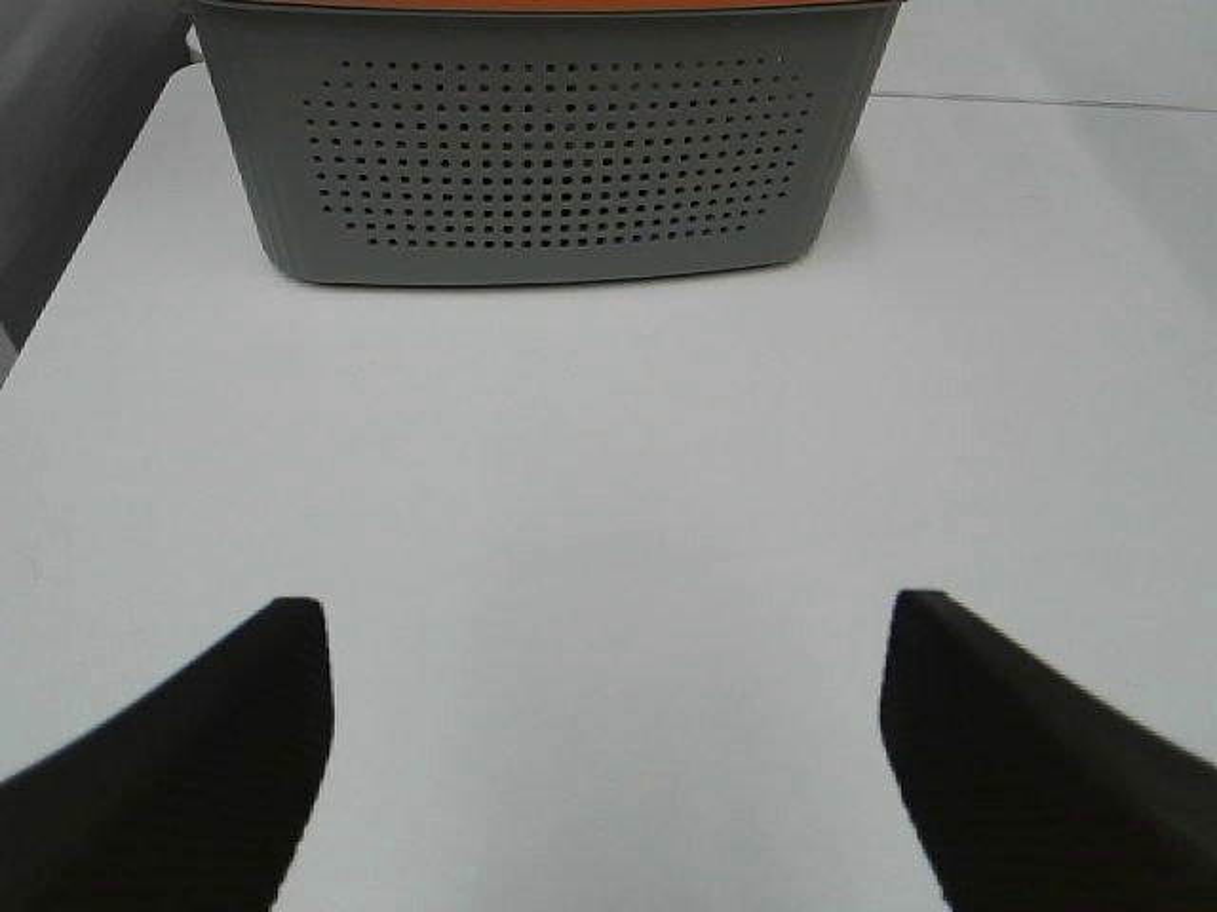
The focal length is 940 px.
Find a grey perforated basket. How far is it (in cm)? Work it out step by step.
Position in the image: (542, 171)
Opposite edges: (231, 143), (850, 143)
Span in the image = 850 - 231 = 619 px
Real span ≈ 32.3 cm
Distance = focal length × real span / span in the image = 940 × 32.3 / 619 = 49.1 cm
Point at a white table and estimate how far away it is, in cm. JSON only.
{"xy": [609, 494], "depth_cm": 45.3}
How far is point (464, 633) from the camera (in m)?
0.399
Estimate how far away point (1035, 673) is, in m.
0.095
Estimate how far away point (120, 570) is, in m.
0.409
